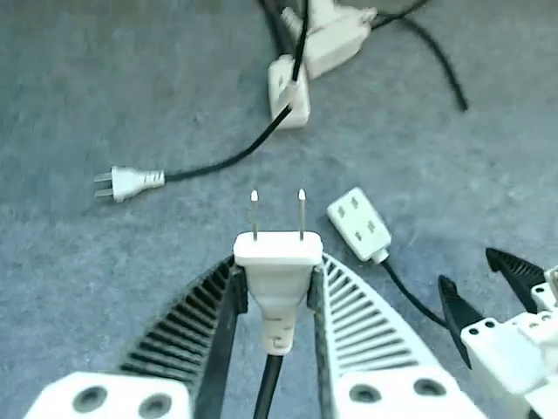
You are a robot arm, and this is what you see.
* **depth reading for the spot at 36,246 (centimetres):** 30.3
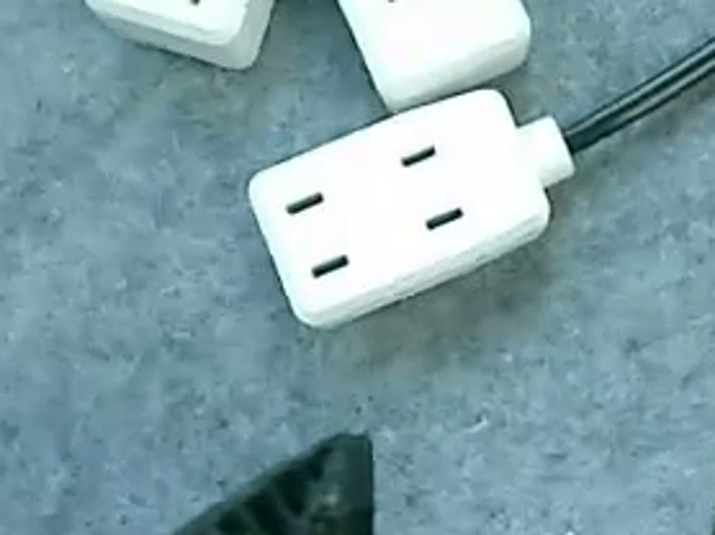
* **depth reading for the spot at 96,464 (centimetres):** 23.1
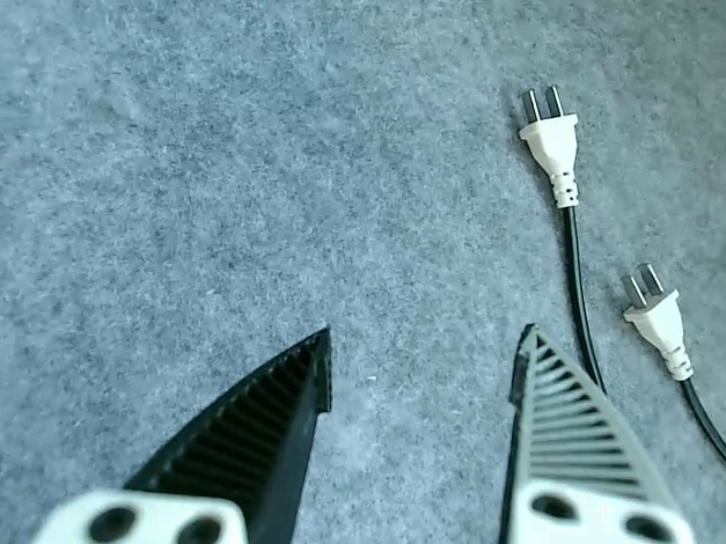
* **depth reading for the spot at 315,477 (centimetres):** 18.6
